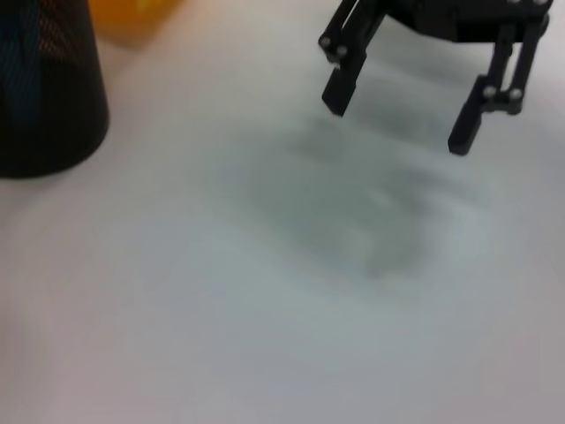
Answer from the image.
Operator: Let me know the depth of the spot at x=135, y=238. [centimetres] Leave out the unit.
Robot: 25.7
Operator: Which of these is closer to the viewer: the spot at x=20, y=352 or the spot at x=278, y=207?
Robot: spot at x=20, y=352
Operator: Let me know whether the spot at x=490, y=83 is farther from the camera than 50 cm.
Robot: no
